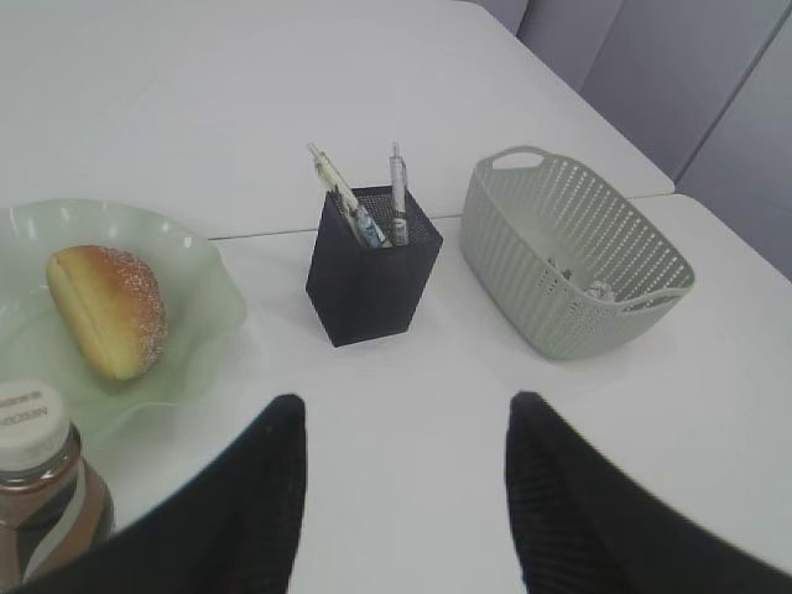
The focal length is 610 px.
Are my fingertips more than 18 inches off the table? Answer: No
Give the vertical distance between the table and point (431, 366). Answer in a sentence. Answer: Point (431, 366) is 0.0 inches above the table.
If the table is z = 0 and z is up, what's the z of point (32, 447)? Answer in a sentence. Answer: Measured up from the table, point (32, 447) is at 6.3 inches.
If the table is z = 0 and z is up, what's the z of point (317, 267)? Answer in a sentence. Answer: Measured up from the table, point (317, 267) is at 1.6 inches.
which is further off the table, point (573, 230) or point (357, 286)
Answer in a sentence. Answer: The one that's higher is point (357, 286).
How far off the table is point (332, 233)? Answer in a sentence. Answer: Measured up from the table, point (332, 233) is at 3.5 inches.
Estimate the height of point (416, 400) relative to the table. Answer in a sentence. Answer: Point (416, 400) is 0.0 inches above the table.
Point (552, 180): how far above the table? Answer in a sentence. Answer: Point (552, 180) is 2.5 inches above the table.
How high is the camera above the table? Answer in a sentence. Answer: The lens's height over the table is 15.3 inches.
